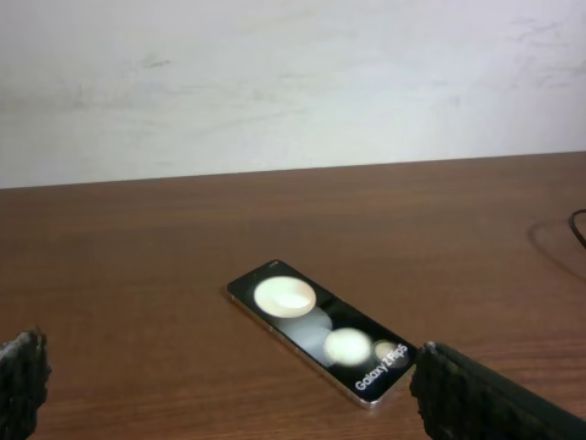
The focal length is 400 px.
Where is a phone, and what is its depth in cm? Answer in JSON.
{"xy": [358, 353], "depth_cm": 30.7}
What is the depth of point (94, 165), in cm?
60.5
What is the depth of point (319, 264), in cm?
41.8
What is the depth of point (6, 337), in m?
0.34
